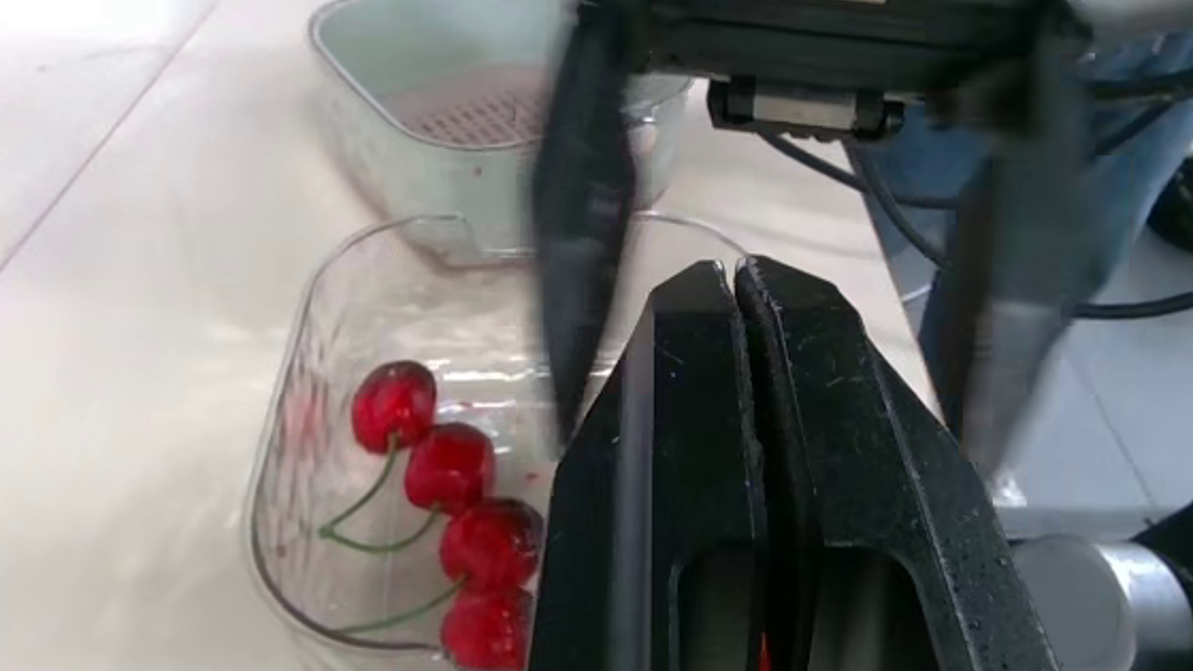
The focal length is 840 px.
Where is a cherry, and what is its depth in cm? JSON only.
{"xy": [450, 469], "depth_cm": 26.8}
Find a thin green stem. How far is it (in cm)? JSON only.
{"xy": [418, 612], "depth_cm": 24.3}
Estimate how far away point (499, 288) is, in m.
0.348
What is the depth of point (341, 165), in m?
0.415
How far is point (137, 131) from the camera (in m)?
0.423
